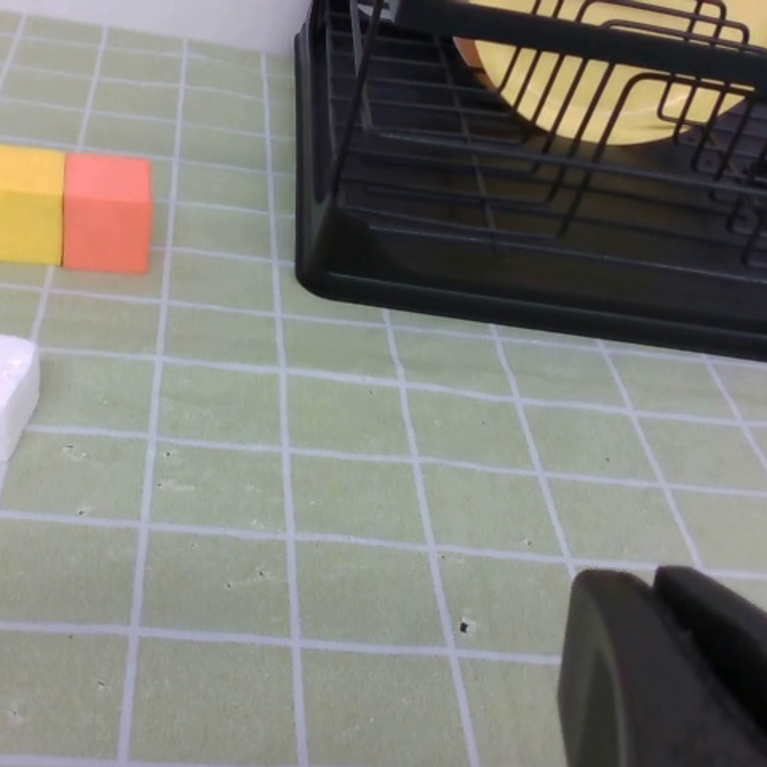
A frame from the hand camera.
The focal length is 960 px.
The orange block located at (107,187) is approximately 4 cm in width.
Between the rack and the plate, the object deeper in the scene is the plate.
